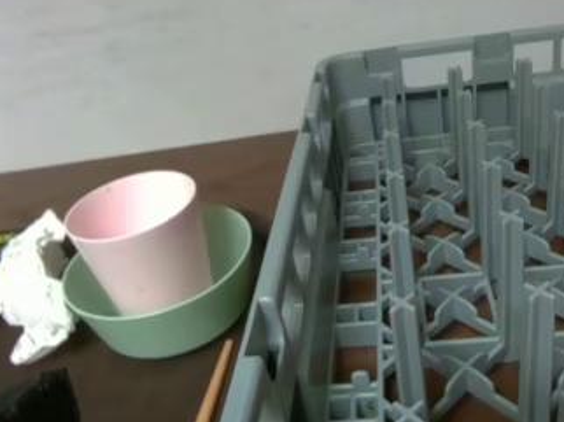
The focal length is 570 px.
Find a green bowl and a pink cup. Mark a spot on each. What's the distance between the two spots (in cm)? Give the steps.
Green bowl: at (169, 331), depth ≈ 31.8 cm
Pink cup: at (126, 254), depth ≈ 30.2 cm
Gap in the image plane ≈ 4.8 cm
Depth gap = 31.8 - 30.2 = 1.6 cm
Straight-line distance = sqrt(gap in the image plane^2 + depth gap^2) = sqrt(4.8^2 + 1.6^2) = 5.1 cm
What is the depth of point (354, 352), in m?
0.325
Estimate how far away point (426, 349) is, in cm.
30.9
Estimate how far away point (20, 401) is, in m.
0.080
